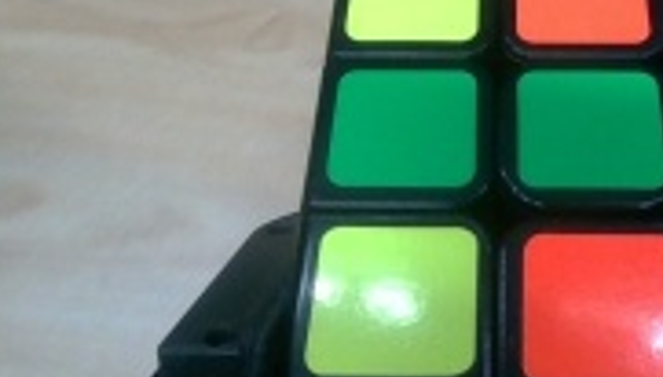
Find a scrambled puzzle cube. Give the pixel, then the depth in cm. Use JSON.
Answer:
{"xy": [595, 155], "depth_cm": 7.0}

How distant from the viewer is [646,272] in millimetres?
64

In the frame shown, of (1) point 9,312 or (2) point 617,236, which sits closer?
(2) point 617,236

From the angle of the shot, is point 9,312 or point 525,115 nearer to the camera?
point 525,115

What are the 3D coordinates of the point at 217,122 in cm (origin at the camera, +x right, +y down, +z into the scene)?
(-2.6, -1.6, 20.3)

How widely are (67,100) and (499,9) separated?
0.516 feet

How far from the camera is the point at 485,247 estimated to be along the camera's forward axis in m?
0.068

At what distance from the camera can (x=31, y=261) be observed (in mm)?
190

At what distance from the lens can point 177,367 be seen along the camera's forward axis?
2.69 inches

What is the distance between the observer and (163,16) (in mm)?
228

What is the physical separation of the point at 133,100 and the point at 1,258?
4.9 centimetres

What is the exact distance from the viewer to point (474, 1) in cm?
8.2

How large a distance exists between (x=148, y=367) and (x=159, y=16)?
0.336ft

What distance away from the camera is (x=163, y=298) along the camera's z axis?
0.581ft

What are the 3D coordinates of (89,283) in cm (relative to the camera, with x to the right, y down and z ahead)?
(-5.0, 2.1, 18.3)

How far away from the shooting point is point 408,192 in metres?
0.072

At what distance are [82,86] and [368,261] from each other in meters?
0.166
